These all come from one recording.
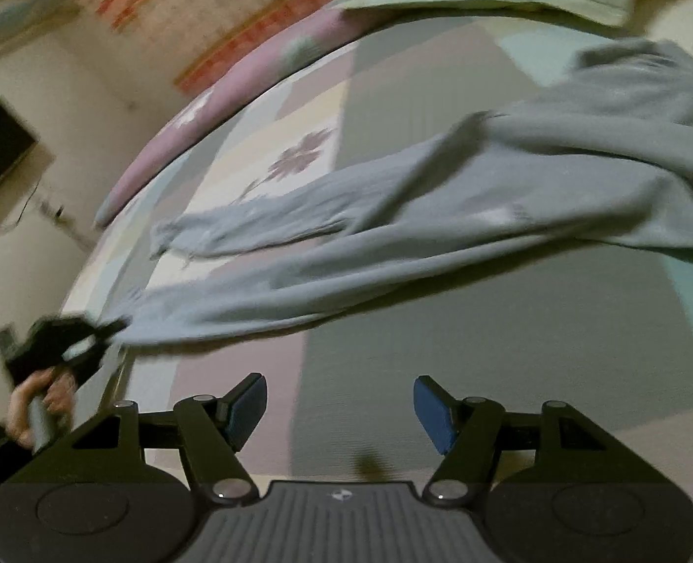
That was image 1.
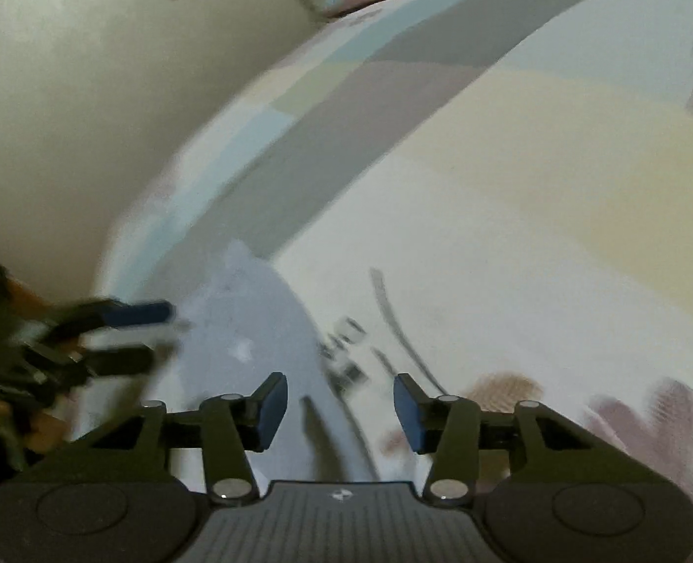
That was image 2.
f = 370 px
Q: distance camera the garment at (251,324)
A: 248 mm.
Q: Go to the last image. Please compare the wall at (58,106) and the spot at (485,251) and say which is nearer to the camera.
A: The spot at (485,251) is closest.
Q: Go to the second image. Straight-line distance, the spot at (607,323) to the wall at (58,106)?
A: About 1735 mm apart.
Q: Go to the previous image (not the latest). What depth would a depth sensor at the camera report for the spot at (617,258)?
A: Roughly 159 mm from the viewpoint.
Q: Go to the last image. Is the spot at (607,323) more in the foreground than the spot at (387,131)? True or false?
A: true
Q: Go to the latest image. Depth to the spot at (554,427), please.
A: Maybe 71 mm.
